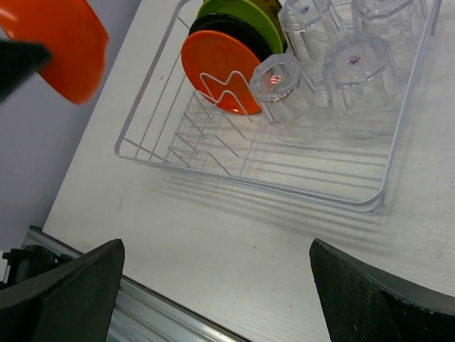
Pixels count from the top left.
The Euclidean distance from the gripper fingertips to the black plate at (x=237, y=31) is 35.4 cm.
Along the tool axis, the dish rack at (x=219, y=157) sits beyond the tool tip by 30.7 cm.
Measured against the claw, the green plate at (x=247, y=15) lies right.
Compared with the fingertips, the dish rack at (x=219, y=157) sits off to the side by 0.4 cm right.
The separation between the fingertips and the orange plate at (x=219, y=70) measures 37.7 cm.
